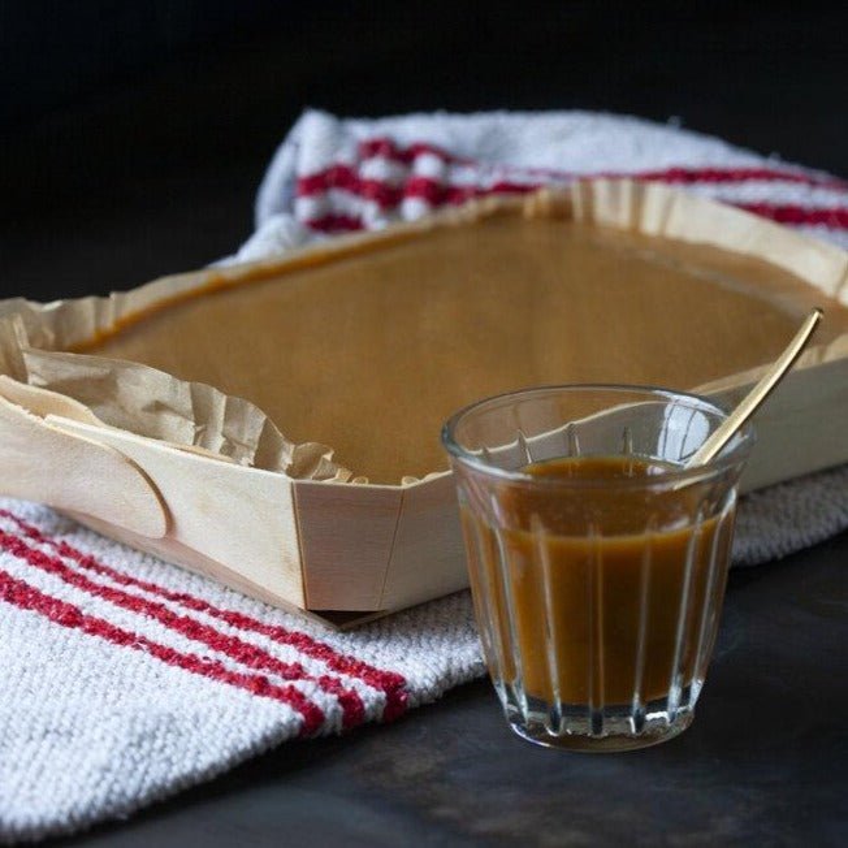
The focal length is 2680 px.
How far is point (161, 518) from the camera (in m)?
0.763
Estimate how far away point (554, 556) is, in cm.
66.5
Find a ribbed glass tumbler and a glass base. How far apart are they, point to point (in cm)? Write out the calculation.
Ribbed glass tumbler: pixel (596, 556), depth ≈ 66.1 cm
Glass base: pixel (598, 723), depth ≈ 68.3 cm
Offset across the image ≈ 4.4 cm
Depth offset = 68.3 − 66.1 = 2.2 cm
Distance = √(offset across the image² + depth offset²) = √(4.4² + 2.2²) = 4.9 cm
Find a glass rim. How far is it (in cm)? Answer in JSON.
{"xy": [595, 481], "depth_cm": 65.2}
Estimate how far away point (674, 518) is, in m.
0.662
